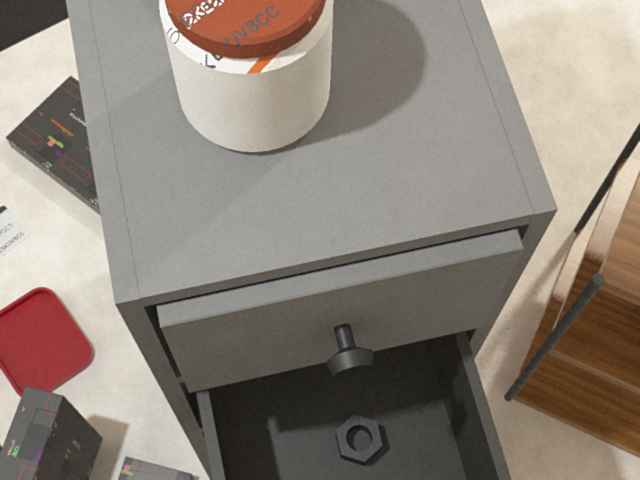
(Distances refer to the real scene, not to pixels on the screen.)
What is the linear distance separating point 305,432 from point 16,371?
0.470 m

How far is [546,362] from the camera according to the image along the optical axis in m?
1.086

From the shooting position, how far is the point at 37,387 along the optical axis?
42.53 inches

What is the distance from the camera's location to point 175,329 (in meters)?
0.501

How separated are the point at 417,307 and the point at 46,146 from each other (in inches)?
29.16

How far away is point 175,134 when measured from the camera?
1.707 ft

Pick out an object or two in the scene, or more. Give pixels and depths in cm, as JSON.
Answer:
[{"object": "tray", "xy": [41, 342], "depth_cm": 110.1}]

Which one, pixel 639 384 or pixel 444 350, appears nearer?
pixel 444 350

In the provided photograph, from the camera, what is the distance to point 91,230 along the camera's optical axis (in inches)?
45.69

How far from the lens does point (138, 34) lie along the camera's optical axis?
1.791 ft

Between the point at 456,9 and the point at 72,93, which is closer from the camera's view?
the point at 456,9

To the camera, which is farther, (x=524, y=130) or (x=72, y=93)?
(x=72, y=93)

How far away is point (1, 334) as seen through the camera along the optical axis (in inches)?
43.47

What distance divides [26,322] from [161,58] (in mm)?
653

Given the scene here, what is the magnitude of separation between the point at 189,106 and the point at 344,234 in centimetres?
10.3

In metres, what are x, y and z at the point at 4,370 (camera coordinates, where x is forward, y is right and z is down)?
(1.077, -0.352, 0.145)

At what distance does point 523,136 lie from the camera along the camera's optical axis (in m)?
0.522

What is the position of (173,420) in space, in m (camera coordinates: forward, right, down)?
(1.070, -0.162, 0.200)
